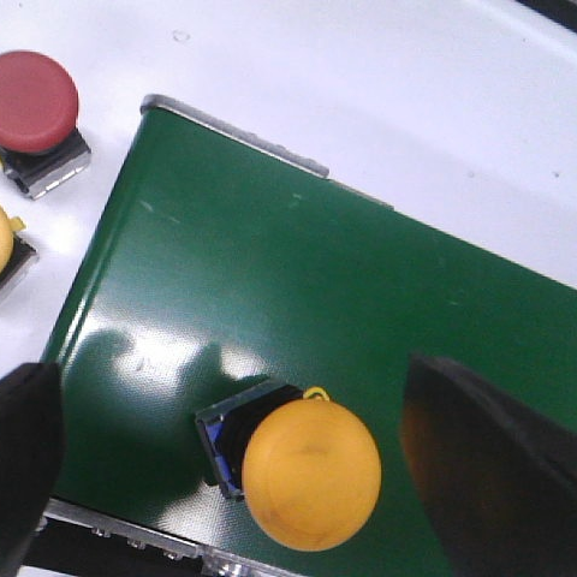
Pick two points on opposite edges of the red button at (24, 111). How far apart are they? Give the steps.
Real span ≈ 3.8 cm
Edges: (24, 51), (24, 152)
Span in the image = 152 - 51 = 101 px
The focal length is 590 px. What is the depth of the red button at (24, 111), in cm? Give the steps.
Depth = focal length × real span / span in the image = 590 × 3.8 / 101 = 22.2 cm
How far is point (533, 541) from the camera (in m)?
0.076
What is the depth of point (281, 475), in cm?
15.2
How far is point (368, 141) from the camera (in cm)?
33.1
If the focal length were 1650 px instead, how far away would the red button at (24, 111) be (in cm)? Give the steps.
Depth = focal length × real span / span in the image = 1650 × 3.8 / 101 = 62.1 cm
